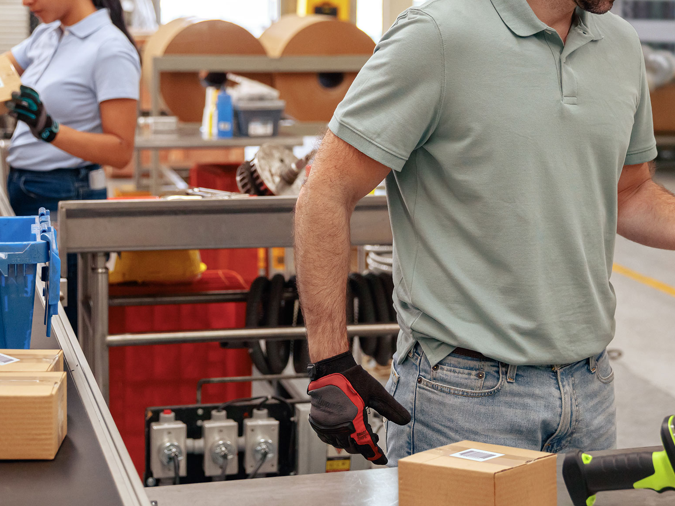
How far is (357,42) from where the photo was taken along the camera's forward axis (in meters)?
6.08

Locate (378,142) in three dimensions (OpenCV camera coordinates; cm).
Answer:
(6, -15, 168)

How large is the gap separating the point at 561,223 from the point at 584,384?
0.25 m

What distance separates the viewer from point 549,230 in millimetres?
1750

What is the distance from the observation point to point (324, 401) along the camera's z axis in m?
1.67

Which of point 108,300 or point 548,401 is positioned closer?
point 548,401

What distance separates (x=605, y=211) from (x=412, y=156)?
0.31 meters

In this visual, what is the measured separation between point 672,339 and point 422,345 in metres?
3.92

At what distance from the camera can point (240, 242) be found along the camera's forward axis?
313 cm

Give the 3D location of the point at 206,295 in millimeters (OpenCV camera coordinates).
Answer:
(-374, 122, 3557)

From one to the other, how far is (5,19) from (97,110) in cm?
1012

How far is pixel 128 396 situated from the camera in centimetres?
360

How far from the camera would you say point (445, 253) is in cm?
176

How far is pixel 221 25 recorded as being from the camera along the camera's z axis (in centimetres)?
594

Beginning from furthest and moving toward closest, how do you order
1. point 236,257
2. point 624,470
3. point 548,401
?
point 236,257 → point 548,401 → point 624,470

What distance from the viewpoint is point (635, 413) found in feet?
14.5

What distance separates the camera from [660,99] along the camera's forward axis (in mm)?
10946

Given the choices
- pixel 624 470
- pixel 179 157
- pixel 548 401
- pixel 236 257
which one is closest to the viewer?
pixel 624 470

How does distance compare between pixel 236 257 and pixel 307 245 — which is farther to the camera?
pixel 236 257

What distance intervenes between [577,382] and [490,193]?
323mm

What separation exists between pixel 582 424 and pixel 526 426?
4.3 inches

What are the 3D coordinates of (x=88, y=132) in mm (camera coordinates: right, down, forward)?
(-677, -331, 3400)

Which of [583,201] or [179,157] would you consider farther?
[179,157]
